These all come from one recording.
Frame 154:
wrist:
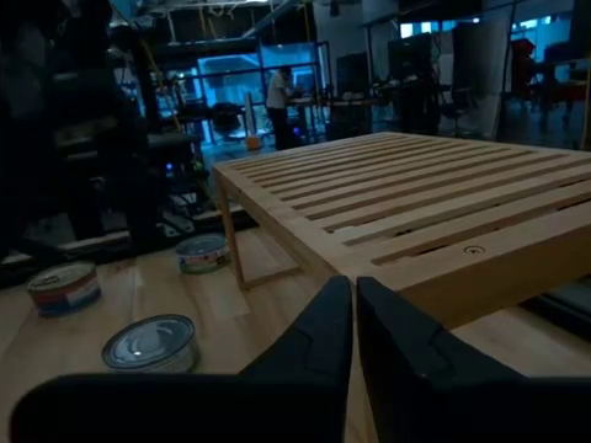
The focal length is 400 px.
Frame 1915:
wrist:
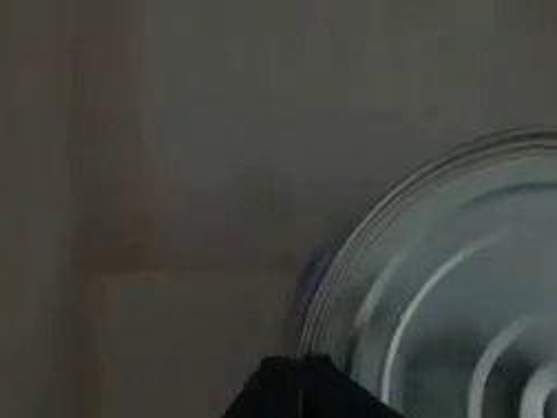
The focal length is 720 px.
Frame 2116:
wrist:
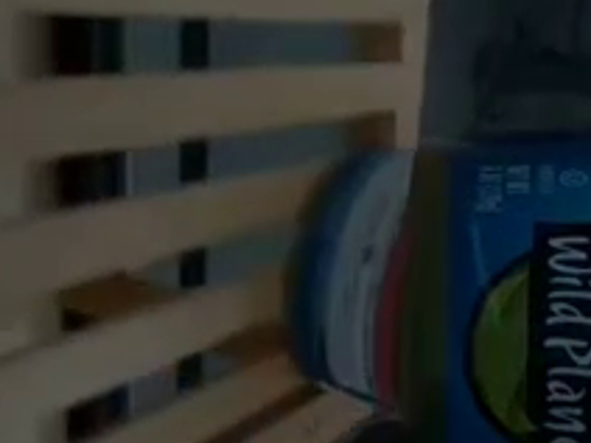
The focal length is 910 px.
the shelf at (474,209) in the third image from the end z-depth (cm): 22
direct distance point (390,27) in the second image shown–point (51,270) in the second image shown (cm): 9
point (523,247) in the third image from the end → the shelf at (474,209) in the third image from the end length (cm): 6
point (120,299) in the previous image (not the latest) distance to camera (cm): 14
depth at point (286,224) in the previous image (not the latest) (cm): 15
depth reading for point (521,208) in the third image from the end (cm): 21
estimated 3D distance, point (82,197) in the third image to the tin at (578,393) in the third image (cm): 13
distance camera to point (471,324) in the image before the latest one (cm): 14
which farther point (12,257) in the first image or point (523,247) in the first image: point (12,257) in the first image
